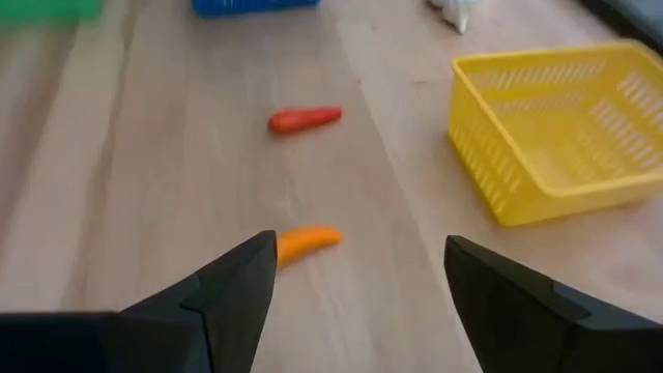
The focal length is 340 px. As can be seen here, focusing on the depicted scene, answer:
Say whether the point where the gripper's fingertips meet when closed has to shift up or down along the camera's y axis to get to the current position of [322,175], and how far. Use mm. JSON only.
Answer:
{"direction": "up", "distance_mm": 27}

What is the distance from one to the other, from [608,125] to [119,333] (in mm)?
330

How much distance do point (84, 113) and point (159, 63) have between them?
0.07 meters

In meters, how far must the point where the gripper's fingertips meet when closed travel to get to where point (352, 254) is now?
0.09

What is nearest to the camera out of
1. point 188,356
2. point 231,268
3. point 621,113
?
point 188,356

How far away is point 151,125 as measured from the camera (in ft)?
0.79

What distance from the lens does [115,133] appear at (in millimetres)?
235

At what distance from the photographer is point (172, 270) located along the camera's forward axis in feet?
0.60

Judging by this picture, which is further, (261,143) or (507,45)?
(507,45)

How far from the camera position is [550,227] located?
21.4 centimetres

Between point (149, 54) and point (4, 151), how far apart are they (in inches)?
5.02

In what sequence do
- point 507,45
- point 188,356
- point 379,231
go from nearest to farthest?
point 188,356 < point 379,231 < point 507,45

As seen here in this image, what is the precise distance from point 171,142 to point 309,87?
114 millimetres

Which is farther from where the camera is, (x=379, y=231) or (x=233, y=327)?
(x=379, y=231)

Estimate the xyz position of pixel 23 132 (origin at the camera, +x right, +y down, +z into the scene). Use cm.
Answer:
(-21.3, -3.9, 23.0)

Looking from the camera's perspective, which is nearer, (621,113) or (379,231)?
(379,231)

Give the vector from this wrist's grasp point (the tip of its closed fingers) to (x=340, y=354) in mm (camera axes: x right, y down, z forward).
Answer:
(-7, 63, 55)

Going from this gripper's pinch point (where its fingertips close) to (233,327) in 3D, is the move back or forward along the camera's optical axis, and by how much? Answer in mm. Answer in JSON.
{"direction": "back", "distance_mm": 38}

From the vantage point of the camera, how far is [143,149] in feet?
0.75

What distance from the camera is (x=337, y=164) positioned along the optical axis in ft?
0.76

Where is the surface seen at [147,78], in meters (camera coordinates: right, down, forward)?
(-0.149, -0.089, 0.270)

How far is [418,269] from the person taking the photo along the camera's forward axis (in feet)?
0.63

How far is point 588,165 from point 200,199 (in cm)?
27.5

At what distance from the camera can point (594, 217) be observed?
0.22 metres

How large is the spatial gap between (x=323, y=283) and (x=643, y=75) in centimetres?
26.7

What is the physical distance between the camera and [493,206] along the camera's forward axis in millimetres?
213

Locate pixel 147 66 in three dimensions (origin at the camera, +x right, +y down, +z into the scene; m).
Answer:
(-0.153, -0.101, 0.277)
